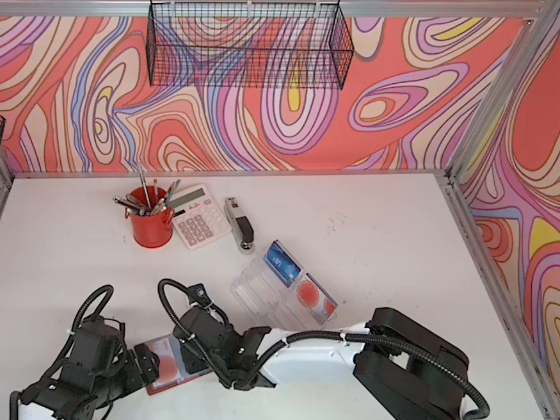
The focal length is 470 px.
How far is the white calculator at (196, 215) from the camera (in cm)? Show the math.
Real size ≈ 16.0 cm
Endpoints: (182, 186), (210, 244)
Size in pixels = √((210 − 182)² + (244 − 186)²) = 64 px
Depth = focal length × real size ÷ size in pixels = 470 × 16.0 ÷ 64 = 117.5 cm
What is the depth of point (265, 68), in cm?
106.4
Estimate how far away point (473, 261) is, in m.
1.079
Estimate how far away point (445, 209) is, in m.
1.181
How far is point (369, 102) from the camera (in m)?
1.133
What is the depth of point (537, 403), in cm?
87.5
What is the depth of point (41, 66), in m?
1.044
